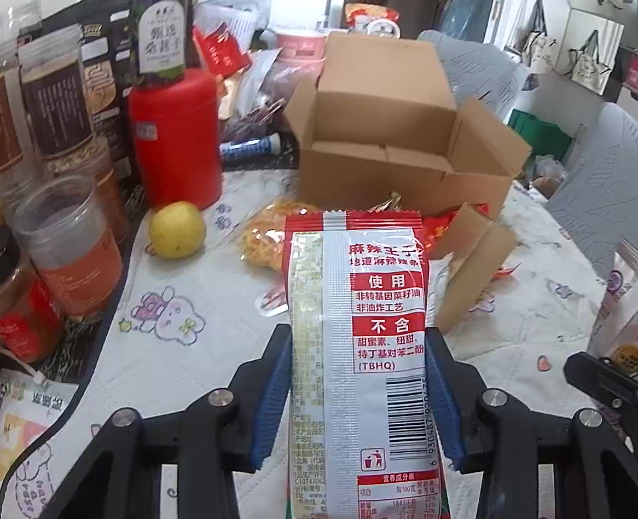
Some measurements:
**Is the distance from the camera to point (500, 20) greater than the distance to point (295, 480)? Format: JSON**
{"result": true}

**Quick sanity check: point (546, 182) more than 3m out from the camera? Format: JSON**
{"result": false}

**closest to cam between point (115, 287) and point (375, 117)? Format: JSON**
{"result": "point (115, 287)"}

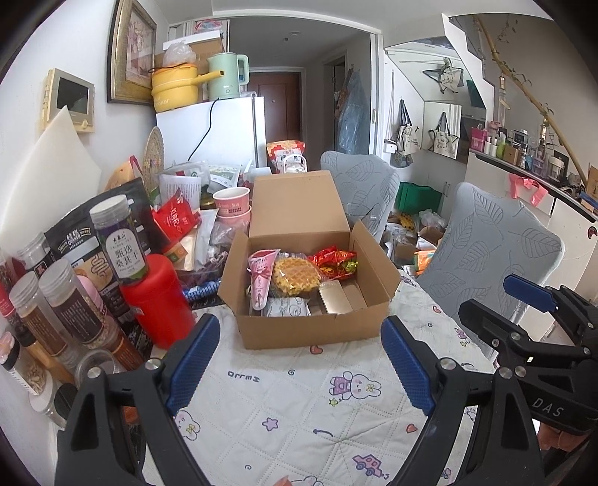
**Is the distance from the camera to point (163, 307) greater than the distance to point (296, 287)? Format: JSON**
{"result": false}

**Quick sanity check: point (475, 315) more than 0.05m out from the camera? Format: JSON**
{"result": true}

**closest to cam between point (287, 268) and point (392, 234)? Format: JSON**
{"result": "point (287, 268)"}

